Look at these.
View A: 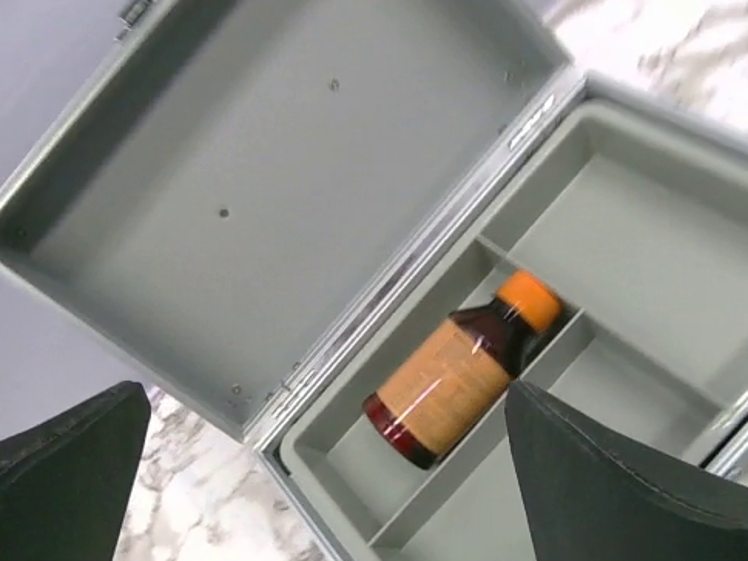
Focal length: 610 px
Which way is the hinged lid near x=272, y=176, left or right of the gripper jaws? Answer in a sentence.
It's left for the hinged lid near x=272, y=176.
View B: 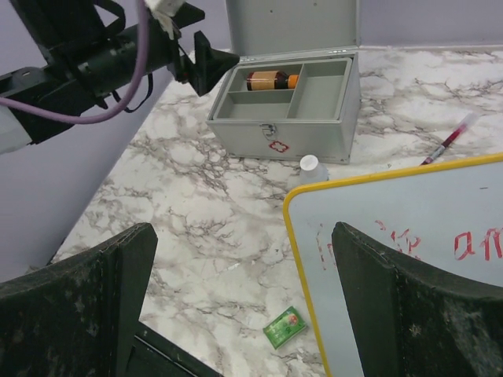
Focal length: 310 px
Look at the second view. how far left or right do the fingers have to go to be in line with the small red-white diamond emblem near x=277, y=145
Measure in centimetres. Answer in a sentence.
It comes to 5.1 centimetres to the right.
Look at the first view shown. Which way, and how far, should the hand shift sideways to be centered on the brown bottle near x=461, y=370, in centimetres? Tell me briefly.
Best guess: 5.5 centimetres to the right.
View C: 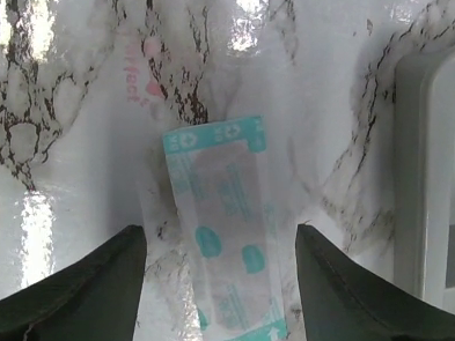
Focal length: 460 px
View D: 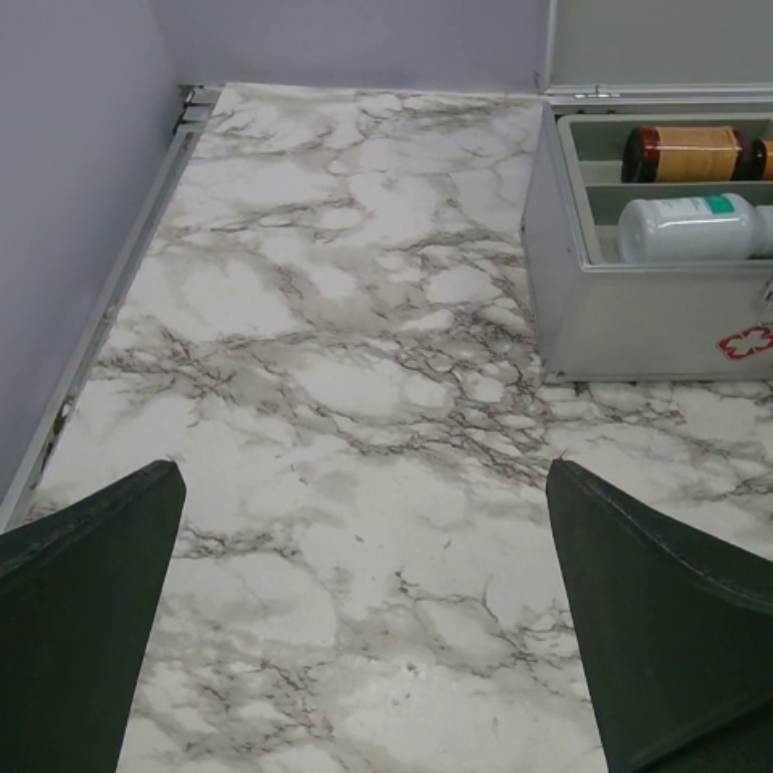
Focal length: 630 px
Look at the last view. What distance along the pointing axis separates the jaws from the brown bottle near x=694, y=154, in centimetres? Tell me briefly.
29.2 centimetres in the pointing direction.
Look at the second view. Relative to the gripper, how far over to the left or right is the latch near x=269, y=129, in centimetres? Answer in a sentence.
It comes to 3.5 centimetres to the right.
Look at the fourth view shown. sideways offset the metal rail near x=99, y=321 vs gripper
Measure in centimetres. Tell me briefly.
Close to 23.1 centimetres to the left.
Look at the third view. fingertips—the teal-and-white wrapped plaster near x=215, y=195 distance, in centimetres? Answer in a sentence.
I'd put it at 1.3 centimetres.
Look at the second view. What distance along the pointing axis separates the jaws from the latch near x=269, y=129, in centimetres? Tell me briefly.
About 33.6 centimetres, forward only.
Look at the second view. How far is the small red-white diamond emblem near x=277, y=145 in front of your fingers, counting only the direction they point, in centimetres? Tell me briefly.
35.6 centimetres forward.
